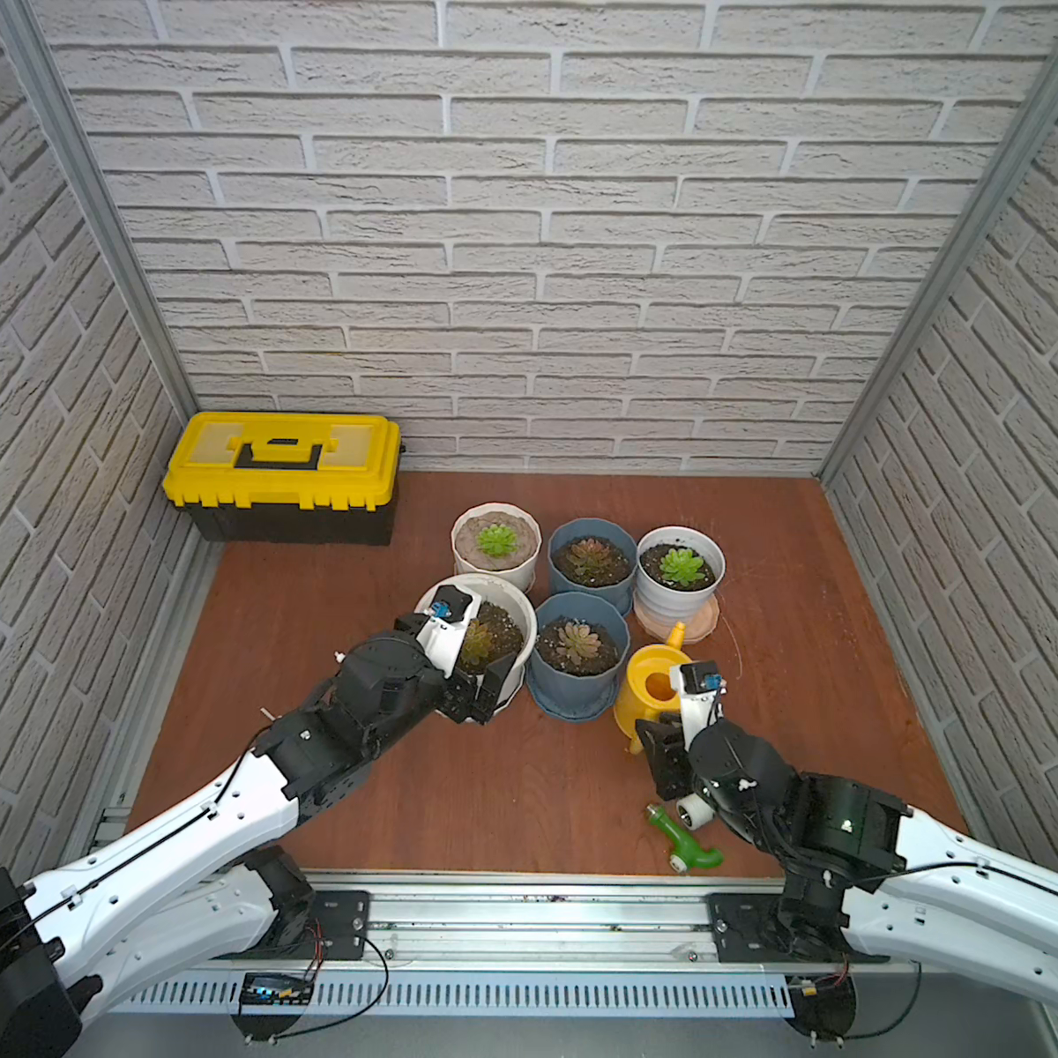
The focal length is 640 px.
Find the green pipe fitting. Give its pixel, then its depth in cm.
(686, 854), 79.4 cm
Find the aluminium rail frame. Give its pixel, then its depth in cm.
(606, 951), 74.8 cm
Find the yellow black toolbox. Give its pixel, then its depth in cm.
(331, 480), 102.2 cm
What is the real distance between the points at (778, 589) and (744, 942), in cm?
54.0
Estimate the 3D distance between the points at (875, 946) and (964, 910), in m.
0.154
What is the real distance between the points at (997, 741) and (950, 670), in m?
0.116
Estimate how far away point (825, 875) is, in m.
0.531
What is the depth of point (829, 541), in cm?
113.4
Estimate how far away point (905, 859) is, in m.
0.511
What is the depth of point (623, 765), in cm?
87.7
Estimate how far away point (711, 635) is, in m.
1.009
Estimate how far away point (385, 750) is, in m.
0.595
